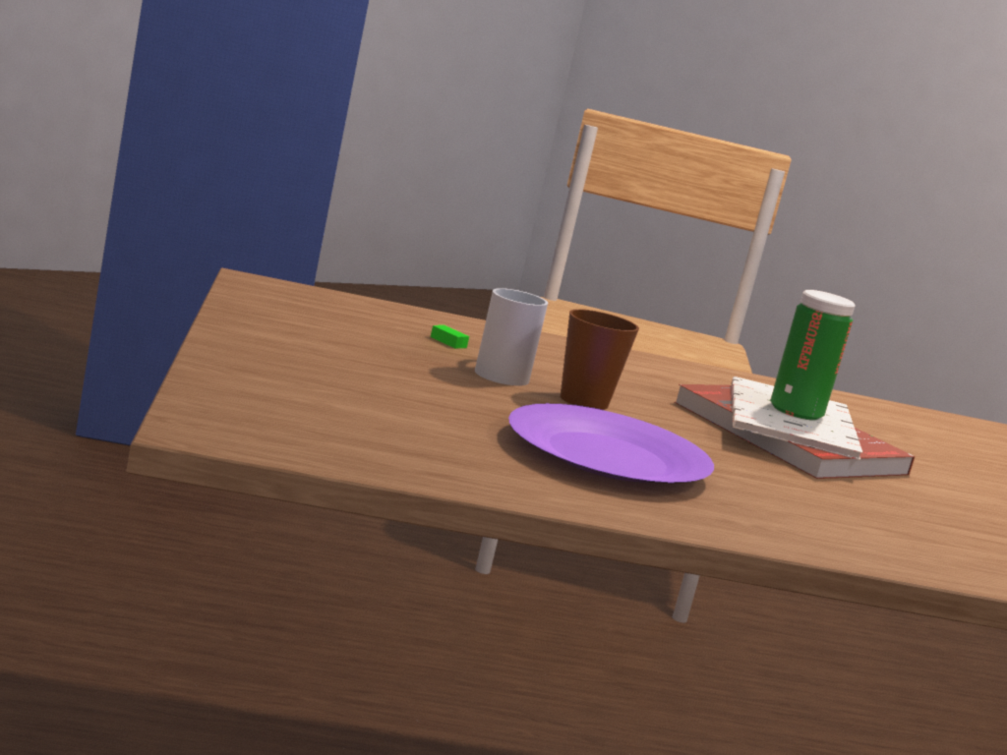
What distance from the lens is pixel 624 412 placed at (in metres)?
1.732

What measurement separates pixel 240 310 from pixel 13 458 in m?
1.154

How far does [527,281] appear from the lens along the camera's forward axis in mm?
5247

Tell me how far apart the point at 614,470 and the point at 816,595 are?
246 millimetres

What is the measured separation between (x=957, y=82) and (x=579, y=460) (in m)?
2.843

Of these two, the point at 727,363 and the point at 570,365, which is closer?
the point at 570,365

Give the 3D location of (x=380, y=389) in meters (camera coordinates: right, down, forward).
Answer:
(-0.136, 0.014, 1.596)

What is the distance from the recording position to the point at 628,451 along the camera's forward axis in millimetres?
1568

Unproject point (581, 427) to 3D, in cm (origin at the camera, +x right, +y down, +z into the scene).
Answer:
(8.7, 5.5, 160.6)

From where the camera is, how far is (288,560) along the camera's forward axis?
8.457 ft

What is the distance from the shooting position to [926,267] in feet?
13.174

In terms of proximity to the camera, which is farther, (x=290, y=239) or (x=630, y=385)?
(x=290, y=239)

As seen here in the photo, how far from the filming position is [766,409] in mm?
1757

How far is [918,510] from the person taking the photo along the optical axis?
1.612m

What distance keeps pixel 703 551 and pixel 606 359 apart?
15.33 inches

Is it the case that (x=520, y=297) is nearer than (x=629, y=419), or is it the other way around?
(x=629, y=419)

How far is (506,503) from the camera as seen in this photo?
1.339 meters
